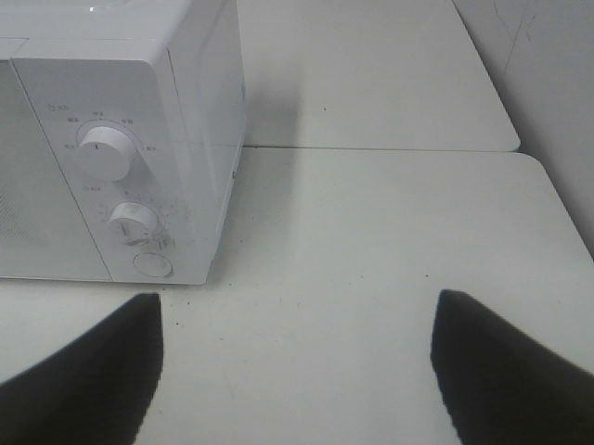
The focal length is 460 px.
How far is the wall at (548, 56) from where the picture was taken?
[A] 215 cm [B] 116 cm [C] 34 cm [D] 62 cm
[D] 62 cm
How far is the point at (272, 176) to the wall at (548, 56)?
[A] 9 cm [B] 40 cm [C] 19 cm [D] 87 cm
[B] 40 cm
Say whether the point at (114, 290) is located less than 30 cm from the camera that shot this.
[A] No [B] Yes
[A] No
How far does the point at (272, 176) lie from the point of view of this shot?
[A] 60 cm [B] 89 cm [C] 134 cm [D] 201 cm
[A] 60 cm
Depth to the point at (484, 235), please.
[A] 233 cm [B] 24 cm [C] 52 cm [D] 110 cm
[C] 52 cm
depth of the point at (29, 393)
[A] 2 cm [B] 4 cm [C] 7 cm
[C] 7 cm
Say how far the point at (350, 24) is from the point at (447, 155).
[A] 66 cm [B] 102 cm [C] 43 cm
[C] 43 cm
